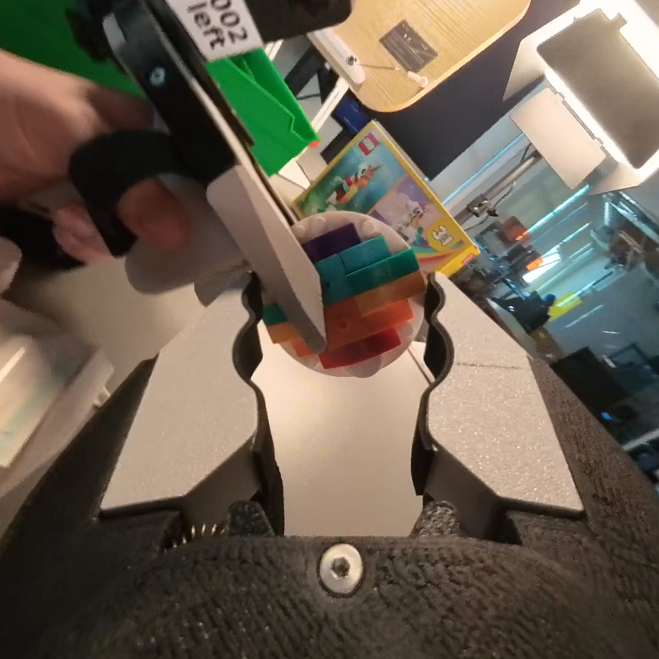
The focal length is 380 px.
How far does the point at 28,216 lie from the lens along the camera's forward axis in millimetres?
185

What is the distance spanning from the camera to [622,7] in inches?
14.40

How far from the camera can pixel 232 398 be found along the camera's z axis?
8.3cm

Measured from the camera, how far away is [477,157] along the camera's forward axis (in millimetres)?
4584

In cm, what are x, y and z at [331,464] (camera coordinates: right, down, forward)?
(0.2, 8.5, 24.3)

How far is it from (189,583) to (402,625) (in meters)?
0.027

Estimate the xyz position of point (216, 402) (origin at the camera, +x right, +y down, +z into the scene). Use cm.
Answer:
(-2.4, 1.5, 8.2)

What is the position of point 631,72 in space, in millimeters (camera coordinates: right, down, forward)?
(325, -277, 376)

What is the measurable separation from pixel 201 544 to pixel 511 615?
0.041 meters

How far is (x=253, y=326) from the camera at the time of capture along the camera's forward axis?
0.348ft

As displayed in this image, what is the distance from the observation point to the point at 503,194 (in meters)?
0.703

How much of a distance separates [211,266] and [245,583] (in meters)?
0.102

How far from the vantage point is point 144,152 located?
0.124 meters

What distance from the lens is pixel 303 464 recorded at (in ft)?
0.740

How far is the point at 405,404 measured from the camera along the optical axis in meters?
0.375

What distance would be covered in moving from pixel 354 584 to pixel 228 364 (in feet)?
0.176
